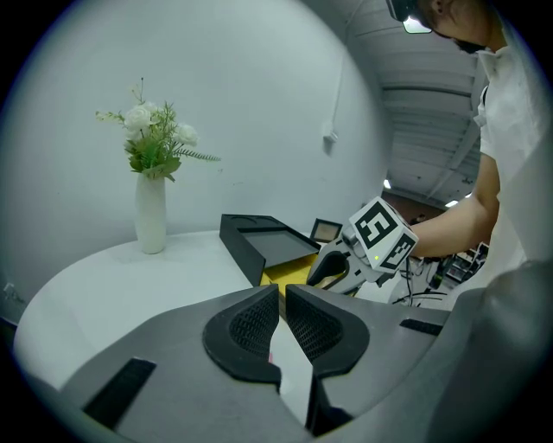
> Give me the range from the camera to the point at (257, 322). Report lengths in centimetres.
approx. 7.4 centimetres
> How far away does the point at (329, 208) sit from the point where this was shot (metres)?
approx. 0.925 metres
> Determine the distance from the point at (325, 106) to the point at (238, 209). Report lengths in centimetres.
approx. 72.3 centimetres
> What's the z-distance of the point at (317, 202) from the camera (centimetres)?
approx. 80.7 centimetres
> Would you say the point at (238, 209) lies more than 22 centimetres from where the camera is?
yes
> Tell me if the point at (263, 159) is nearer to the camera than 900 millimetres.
yes
